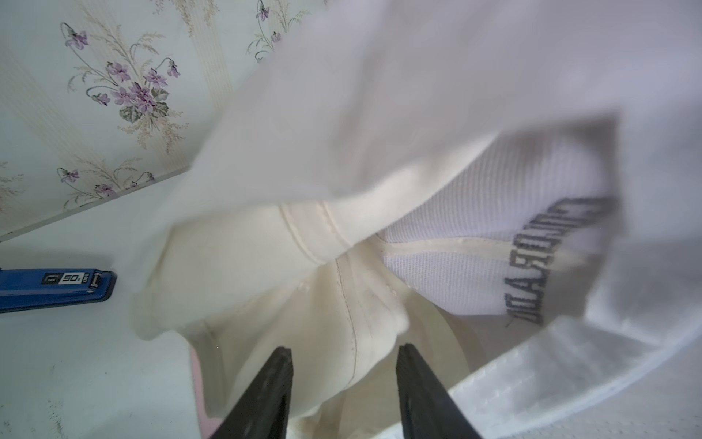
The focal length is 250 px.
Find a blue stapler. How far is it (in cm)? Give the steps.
Position in the image: (86, 287)
Opposite edges: (58, 269), (58, 306)
Size in pixels = 306 - 269 = 37 px
Real size ≈ 4.6 cm
Distance = focal length * real size / size in pixels = 250 * 4.6 / 37 = 31.1 cm
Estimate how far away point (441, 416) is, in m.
0.062
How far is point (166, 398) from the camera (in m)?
0.279
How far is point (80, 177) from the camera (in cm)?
37.5
